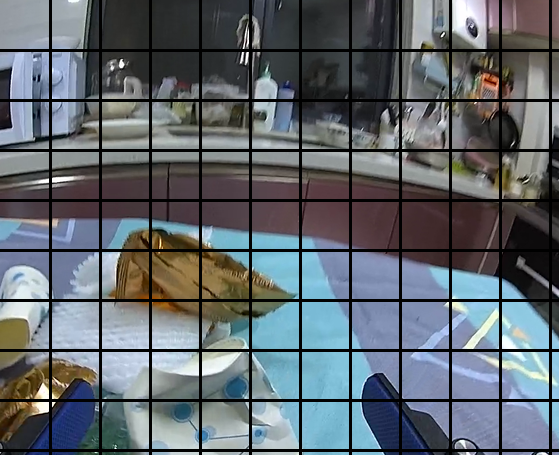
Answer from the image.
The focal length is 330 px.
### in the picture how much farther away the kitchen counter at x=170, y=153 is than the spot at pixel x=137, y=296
0.467 m

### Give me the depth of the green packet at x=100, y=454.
0.113 m

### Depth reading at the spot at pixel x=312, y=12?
1.395 m

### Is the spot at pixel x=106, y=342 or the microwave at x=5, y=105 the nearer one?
the spot at pixel x=106, y=342

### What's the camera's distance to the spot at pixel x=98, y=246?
0.356 m

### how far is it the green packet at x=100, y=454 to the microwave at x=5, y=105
0.873 m

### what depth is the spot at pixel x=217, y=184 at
0.736 m

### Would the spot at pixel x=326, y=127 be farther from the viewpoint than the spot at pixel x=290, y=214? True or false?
true

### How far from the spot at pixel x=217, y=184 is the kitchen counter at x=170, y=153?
0.129 m

